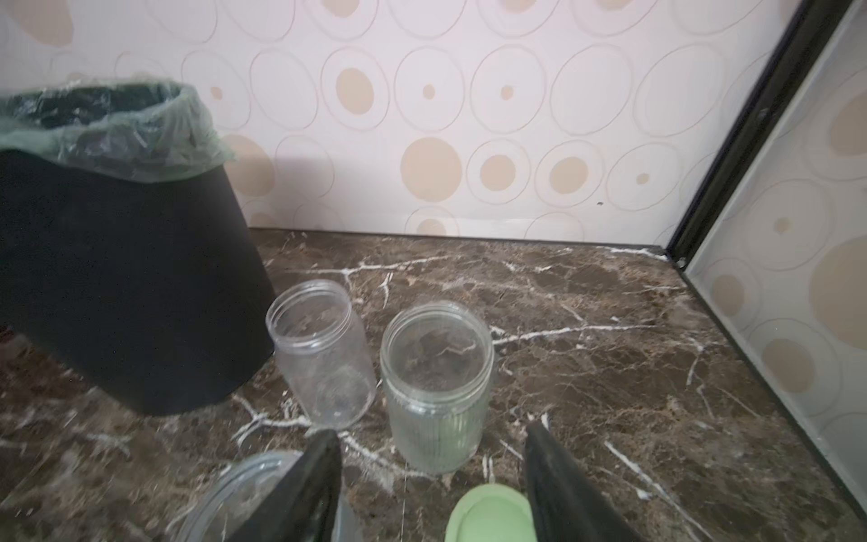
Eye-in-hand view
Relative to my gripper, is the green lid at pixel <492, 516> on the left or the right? right
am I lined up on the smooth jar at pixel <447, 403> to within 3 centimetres no
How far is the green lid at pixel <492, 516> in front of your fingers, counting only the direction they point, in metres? 0.07
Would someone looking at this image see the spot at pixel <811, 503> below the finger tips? yes
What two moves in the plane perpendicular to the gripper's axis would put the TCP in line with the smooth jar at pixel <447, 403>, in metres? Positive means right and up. [0.01, -0.06]
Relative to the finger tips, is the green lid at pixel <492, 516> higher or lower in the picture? lower
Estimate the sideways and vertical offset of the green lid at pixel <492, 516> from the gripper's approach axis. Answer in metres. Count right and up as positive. [0.05, -0.18]
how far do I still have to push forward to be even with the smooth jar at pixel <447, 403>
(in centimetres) 7
